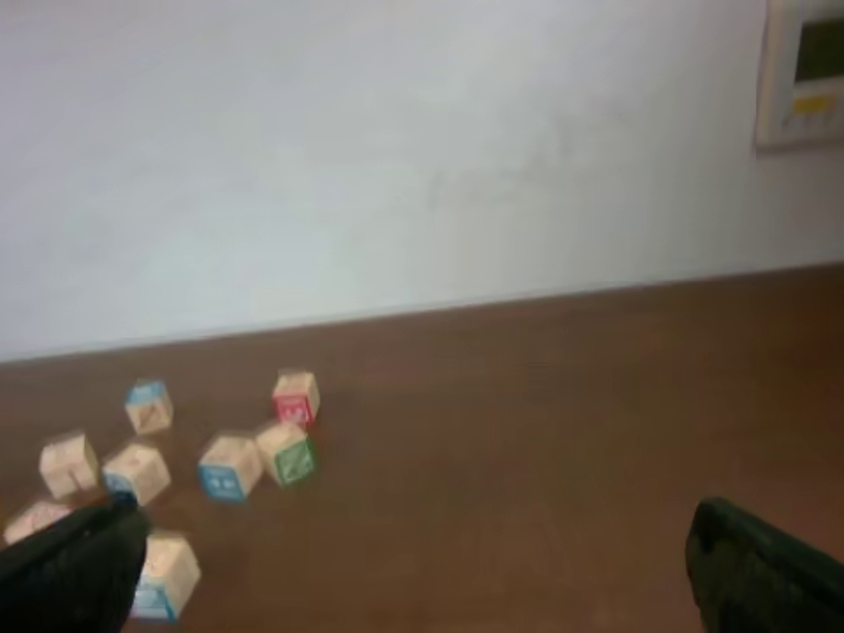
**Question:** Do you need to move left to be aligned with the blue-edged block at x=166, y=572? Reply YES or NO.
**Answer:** YES

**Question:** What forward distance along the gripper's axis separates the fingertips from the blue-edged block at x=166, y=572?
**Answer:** 158 millimeters

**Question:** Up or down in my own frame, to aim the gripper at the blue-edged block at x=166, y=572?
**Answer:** down

